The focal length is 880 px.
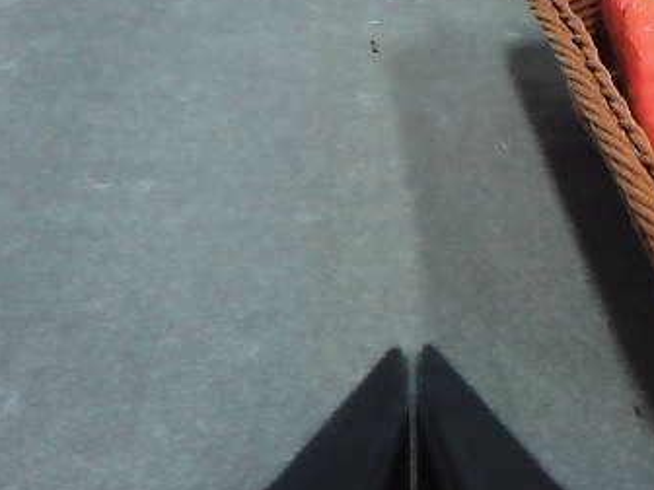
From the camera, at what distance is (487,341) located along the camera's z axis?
29.6 centimetres

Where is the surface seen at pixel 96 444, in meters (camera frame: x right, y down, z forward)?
(-0.066, 0.057, 0.273)

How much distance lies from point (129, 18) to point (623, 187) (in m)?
0.338

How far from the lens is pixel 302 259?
33.4 centimetres

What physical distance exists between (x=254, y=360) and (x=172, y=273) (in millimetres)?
56

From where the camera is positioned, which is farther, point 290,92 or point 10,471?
point 290,92

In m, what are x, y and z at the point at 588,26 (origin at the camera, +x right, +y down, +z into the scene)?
(0.119, -0.100, 0.388)

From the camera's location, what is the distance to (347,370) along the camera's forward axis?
290 mm

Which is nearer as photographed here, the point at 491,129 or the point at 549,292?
the point at 549,292

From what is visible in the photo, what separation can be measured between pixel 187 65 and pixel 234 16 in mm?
62

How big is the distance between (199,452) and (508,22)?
32.3cm

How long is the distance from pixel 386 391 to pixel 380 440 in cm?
1.3

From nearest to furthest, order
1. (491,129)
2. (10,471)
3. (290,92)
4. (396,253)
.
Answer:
(10,471) → (396,253) → (491,129) → (290,92)

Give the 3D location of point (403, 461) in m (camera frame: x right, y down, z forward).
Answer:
(0.009, 0.026, 0.110)

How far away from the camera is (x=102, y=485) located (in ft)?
0.859

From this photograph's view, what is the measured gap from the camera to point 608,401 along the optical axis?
273mm

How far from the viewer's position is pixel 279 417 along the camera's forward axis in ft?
0.906

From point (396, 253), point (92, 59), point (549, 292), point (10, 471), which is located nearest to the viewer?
point (10, 471)

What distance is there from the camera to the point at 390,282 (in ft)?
1.052

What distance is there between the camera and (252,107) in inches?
16.69

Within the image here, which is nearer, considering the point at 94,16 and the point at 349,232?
the point at 349,232

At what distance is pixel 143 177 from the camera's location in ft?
1.248

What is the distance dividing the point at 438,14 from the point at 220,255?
0.780 feet
